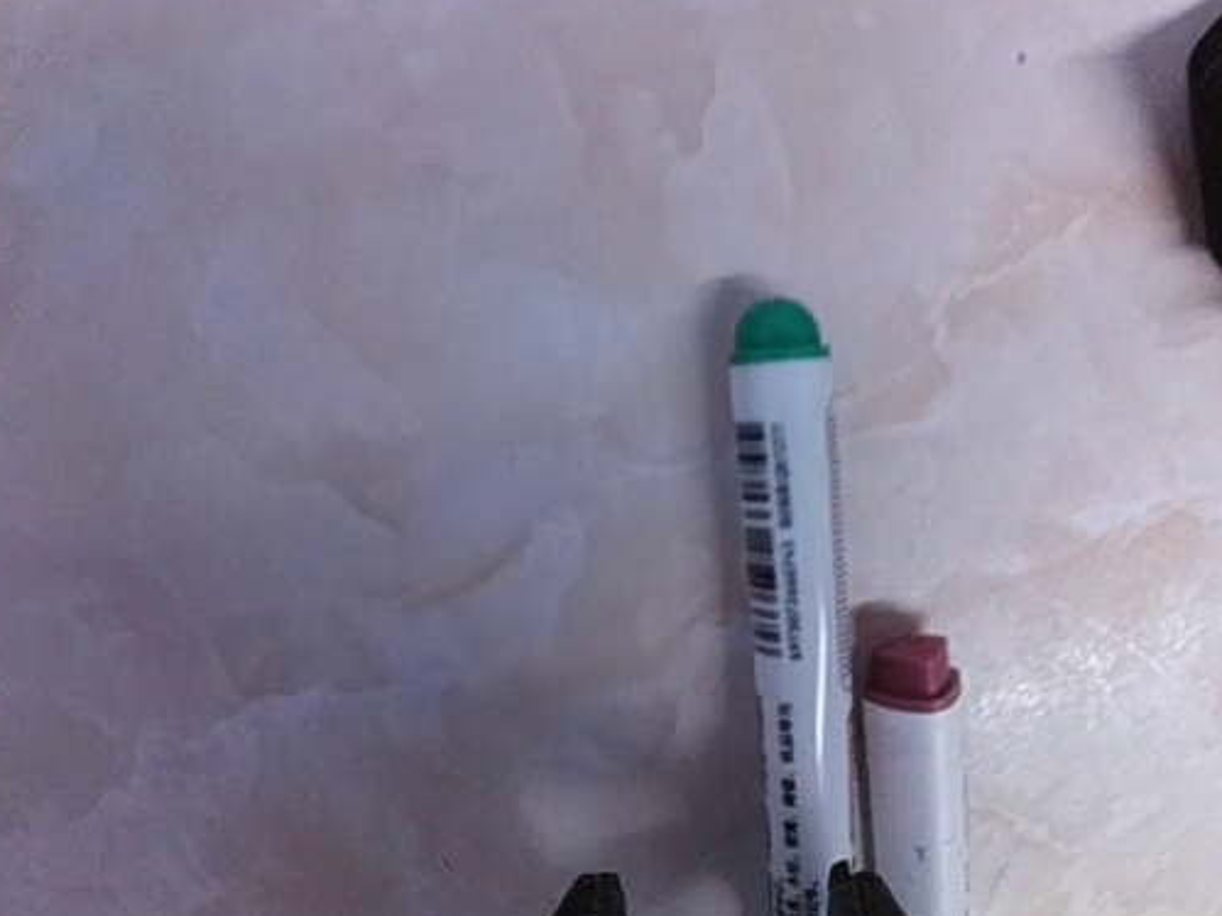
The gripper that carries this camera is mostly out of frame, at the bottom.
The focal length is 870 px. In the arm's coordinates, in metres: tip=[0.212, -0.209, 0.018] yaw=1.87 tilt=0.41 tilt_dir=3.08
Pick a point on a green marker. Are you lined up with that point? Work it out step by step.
Green marker: pixel (787, 677)
Spot straight below the gripper: (709, 852)
Offset right in the image ~ 0.009 m
Offset up in the image ~ 0.026 m
Image right, in the arm's axes = (cos(yaw), sin(yaw)) = (cos(1.87), sin(1.87)) = (-0.295, 0.956)
Image up, in the arm's axes = (-sin(yaw), cos(yaw)) = (-0.956, -0.295)
Move = offset right * image right + offset up * image up = 0.009 * (-0.295, 0.956) + 0.026 * (-0.956, -0.295) = (-0.028, 0.001) m
New position = tip + move = (0.212, -0.209) + (-0.028, 0.001) = (0.184, -0.208) m
Distance to move = sqrt((-0.028)**2 + 0.001**2) = 0.028 m
Lined up (within 0.02 m)? 0.028 >= 0.02, so no
